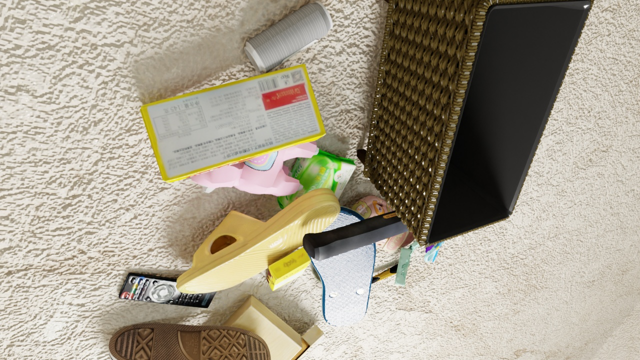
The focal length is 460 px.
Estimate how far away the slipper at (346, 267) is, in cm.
80.6
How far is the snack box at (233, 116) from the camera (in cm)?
55.1
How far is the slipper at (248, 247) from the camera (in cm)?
67.8
